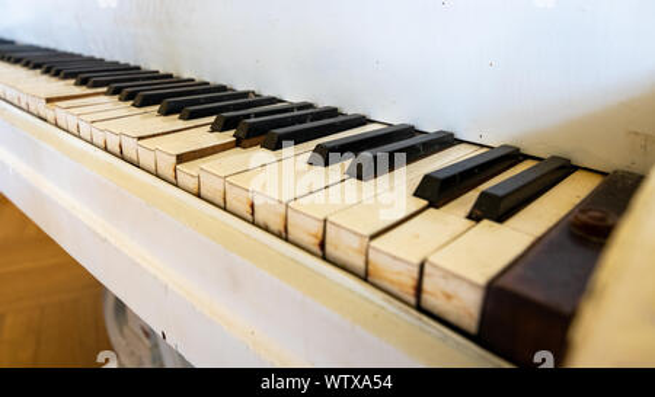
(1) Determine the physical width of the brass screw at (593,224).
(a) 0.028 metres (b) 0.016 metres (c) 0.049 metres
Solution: b
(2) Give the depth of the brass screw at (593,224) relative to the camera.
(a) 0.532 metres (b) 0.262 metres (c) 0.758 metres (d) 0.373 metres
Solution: b
